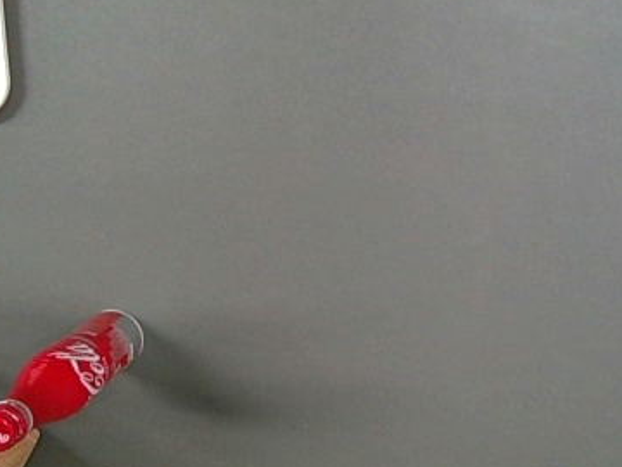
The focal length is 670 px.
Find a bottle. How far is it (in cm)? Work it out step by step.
Position in the image: (63, 377)
Opposite edges: (36, 355), (78, 410)
Apparent size = sqrt((78 - 36)^2 + (410 - 355)^2) = 69 px
True size: about 5.0 cm
Distance from the camera = focal length * true size / apparent size = 670 * 5.0 / 69 = 48.6 cm
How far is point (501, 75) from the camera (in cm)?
53.5
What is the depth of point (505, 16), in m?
0.525
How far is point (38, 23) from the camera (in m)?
0.529
